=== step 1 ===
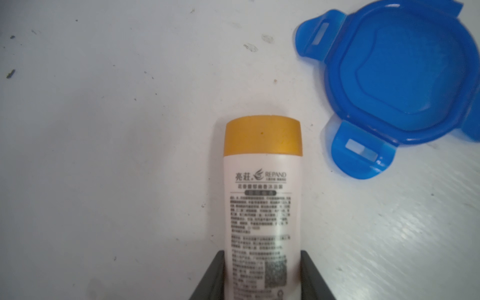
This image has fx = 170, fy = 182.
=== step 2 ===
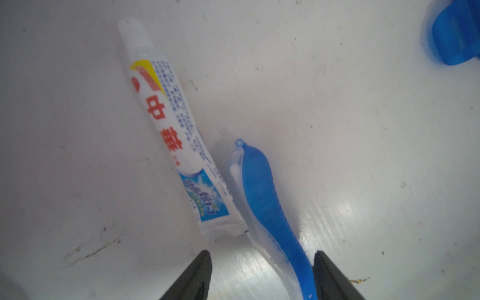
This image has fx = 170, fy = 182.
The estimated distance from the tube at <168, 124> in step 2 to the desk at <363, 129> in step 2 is 110mm.
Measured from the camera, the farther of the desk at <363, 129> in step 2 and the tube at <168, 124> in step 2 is the desk.
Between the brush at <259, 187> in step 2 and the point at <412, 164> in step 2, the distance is 103mm.
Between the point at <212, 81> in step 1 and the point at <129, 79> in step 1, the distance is 61mm.
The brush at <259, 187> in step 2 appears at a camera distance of 91mm.
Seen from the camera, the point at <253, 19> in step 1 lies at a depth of 111mm.
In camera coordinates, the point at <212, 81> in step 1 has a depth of 110mm.
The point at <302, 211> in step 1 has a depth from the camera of 94mm.
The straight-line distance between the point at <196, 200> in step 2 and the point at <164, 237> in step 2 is 34mm.
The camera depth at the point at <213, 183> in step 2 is 84mm.
